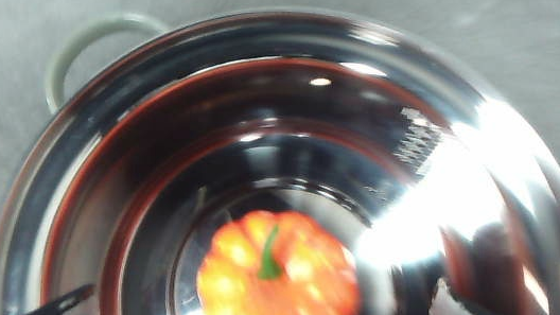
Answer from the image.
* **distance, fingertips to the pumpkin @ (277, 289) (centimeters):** 8.2
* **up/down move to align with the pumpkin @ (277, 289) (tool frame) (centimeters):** down: 4.0
